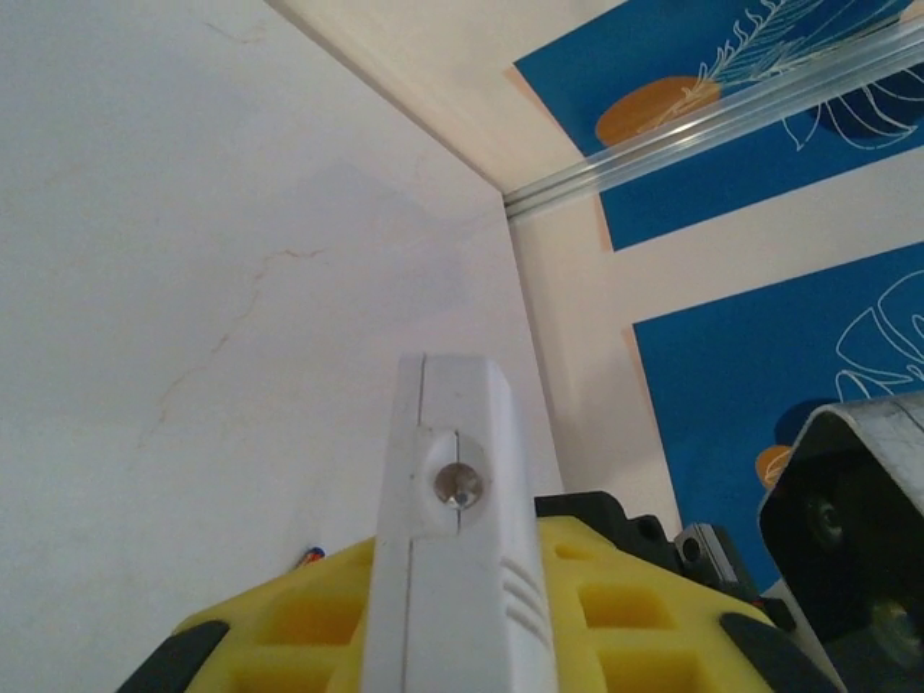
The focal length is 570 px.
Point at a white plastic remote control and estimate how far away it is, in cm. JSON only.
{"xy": [448, 578], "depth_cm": 5.4}
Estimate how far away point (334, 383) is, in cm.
41.4
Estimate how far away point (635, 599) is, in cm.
7.0
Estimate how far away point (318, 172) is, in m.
0.47
